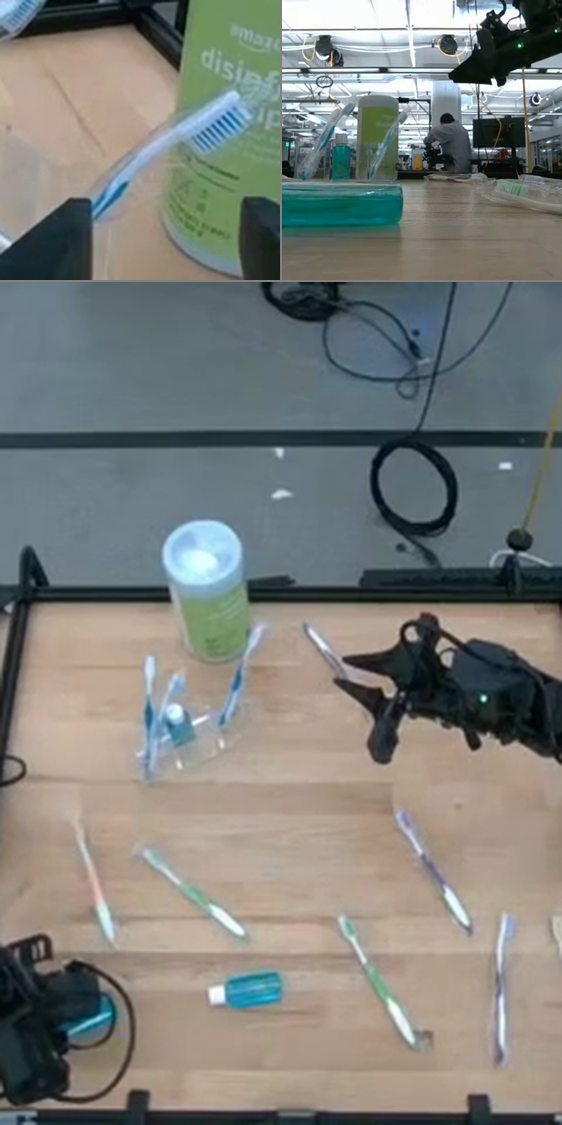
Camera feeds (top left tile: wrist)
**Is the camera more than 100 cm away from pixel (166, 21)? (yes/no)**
No

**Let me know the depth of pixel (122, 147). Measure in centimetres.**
About 48.0 cm from the camera.

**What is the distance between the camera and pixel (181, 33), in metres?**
0.660 m.

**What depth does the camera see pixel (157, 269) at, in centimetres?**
Depth: 38.1 cm.

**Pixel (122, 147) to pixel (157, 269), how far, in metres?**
0.125 m

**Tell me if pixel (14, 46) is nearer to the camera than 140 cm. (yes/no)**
Yes

